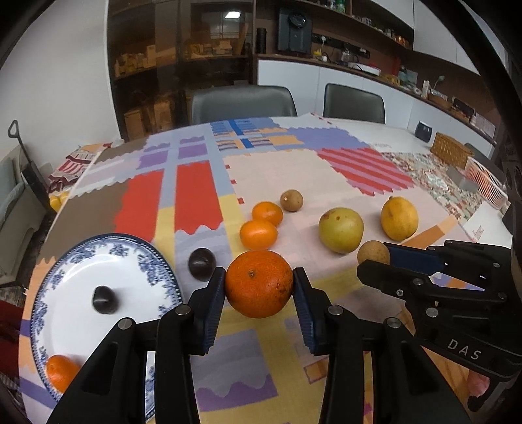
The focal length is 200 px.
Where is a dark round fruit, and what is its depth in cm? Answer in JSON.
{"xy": [201, 263], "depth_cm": 17.2}
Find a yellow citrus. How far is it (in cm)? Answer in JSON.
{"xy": [399, 218], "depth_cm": 19.8}
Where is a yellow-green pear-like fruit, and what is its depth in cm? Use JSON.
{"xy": [341, 230], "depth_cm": 18.2}
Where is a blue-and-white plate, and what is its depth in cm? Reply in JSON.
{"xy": [153, 271], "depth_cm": 17.4}
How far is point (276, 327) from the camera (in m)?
0.152
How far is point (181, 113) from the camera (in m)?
1.038
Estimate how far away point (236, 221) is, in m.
0.243
